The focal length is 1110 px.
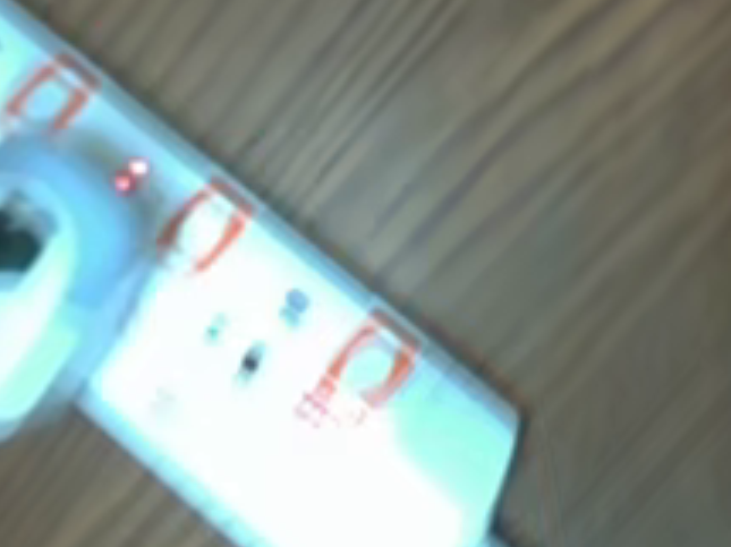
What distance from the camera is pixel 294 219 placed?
0.300 meters

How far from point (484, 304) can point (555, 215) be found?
0.096ft

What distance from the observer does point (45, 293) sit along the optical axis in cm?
24.8

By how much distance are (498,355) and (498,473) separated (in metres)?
0.036

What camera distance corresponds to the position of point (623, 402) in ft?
0.937

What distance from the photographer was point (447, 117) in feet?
0.961

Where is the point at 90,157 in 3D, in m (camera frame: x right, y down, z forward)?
(-0.071, -0.030, 0.282)

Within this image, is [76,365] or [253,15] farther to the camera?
[253,15]

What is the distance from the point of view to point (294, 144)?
0.983ft

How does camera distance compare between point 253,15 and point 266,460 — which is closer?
point 266,460

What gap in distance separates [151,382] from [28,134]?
0.237 ft

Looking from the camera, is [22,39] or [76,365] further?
[22,39]

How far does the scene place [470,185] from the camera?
0.292 metres

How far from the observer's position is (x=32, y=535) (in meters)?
0.313

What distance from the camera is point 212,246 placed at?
27.7cm

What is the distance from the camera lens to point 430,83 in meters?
0.293

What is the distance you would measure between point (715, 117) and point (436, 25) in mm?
75

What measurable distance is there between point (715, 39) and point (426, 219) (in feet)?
0.278

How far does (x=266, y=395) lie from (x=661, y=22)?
13.7 cm

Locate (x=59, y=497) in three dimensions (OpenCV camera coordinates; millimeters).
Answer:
(-88, 65, 311)

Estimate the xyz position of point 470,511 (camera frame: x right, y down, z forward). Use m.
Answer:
(0.025, 0.057, 0.267)
